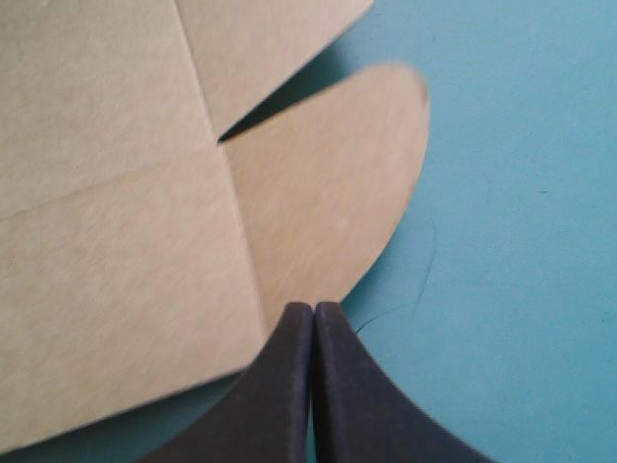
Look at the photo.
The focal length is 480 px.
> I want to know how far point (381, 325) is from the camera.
Seen from the camera, point (381, 325) lies at a depth of 201 millimeters.
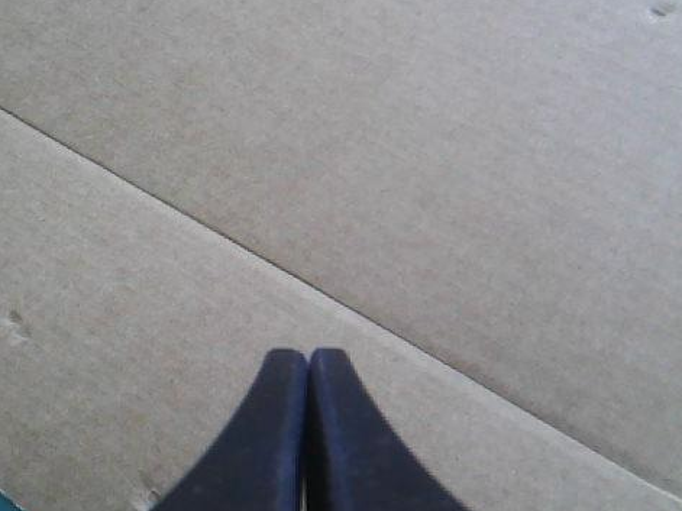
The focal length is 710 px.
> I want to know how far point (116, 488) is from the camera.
Seen from the camera, point (116, 488) lies at a depth of 226 millimeters.
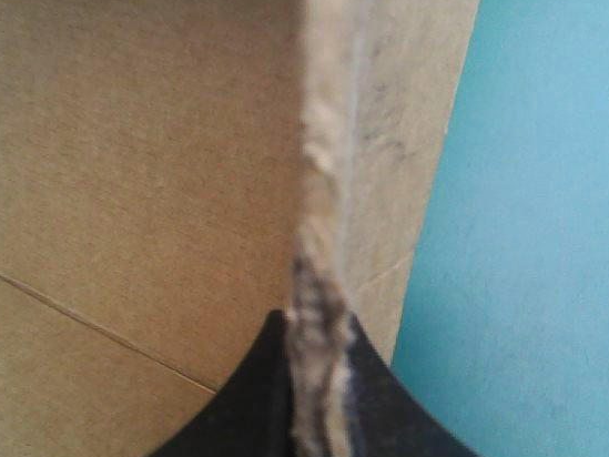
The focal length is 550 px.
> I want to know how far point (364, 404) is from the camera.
Seen from the camera, point (364, 404) lies at a depth of 83 millimeters.
